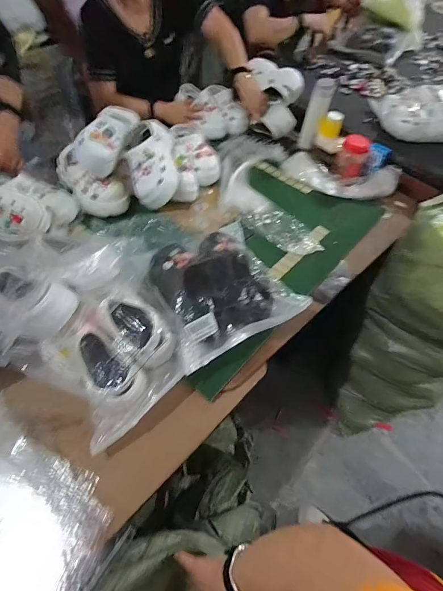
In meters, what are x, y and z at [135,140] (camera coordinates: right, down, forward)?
(-0.244, -0.440, 0.914)

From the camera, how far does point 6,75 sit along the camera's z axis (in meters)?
0.847

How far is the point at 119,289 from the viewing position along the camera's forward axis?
641 millimetres

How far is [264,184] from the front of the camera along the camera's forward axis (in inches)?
43.11

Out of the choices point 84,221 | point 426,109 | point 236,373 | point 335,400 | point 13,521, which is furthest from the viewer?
point 335,400

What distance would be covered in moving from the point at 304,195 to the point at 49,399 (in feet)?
3.071

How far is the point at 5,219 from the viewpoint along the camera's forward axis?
72.1cm

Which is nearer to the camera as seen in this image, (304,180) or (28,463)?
(28,463)

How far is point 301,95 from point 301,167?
28.4cm

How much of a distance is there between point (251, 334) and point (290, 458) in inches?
32.83

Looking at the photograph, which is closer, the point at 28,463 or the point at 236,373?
the point at 28,463

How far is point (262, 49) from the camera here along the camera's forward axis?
1567 mm

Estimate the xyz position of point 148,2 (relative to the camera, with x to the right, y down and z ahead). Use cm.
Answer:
(-25.1, -100.7, 110.9)

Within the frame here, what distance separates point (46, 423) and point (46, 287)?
248 millimetres

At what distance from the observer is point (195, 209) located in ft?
3.174

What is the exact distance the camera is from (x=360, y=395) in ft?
4.041

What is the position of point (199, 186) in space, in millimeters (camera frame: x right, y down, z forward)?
(-68, -337, 1000)

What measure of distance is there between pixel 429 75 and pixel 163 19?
1296 millimetres

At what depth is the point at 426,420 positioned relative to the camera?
55.00 inches

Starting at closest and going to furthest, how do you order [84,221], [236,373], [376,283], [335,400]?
[236,373]
[84,221]
[376,283]
[335,400]

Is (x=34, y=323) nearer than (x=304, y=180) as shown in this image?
Yes

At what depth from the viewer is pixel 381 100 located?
1244 mm

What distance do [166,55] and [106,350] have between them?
1.156 m
